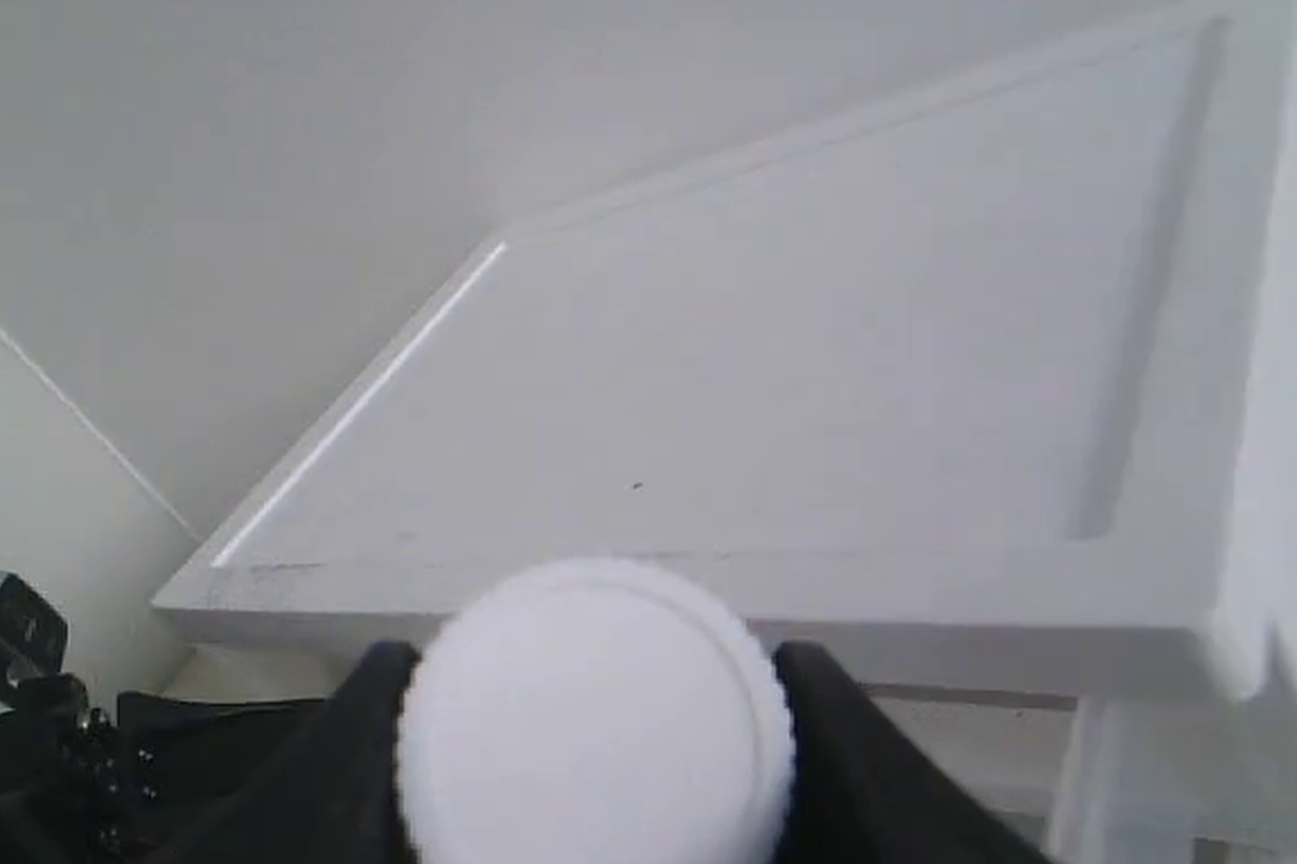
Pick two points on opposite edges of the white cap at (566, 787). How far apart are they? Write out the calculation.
True size ≈ 3.4 cm
Opposite edges: (418, 851), (785, 694)
Size in pixels = √((785 − 418)² + (851 − 694)²) = 399 px
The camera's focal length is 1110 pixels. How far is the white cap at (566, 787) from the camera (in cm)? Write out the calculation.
Distance from the camera = focal length × true size / size in pixels = 1110 × 3.4 / 399 = 9.5 cm
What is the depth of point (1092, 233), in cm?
26.3
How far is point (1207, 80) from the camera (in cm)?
29.3
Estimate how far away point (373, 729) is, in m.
0.10
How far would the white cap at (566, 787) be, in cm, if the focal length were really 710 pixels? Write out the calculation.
Distance from the camera = focal length × true size / size in pixels = 710 × 3.4 / 399 = 6.1 cm
